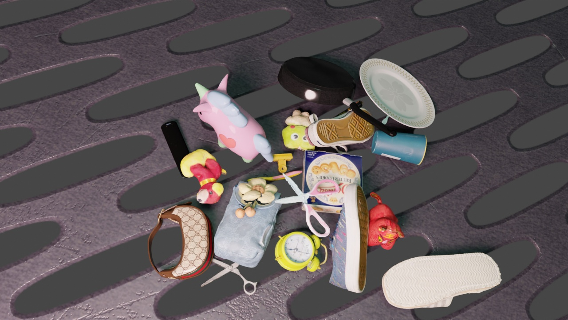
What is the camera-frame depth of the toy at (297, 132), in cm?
103.3
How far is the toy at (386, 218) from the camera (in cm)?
94.0
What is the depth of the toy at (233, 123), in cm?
94.2
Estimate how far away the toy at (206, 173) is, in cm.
94.3
